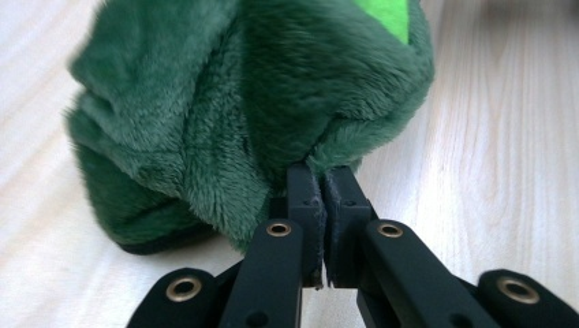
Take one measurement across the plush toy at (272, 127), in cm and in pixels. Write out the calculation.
Real size ≈ 10.9 cm
Edge pixels: (68, 127), (404, 127)
Apparent size = 404 - 68 = 336 px
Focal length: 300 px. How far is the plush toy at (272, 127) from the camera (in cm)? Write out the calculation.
Depth = focal length × real size / apparent size = 300 × 10.9 / 336 = 9.7 cm
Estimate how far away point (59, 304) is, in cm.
11.3
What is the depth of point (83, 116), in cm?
9.4
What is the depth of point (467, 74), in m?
0.185
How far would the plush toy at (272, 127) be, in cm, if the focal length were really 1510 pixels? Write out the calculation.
Depth = focal length × real size / apparent size = 1510 × 10.9 / 336 = 49.0 cm
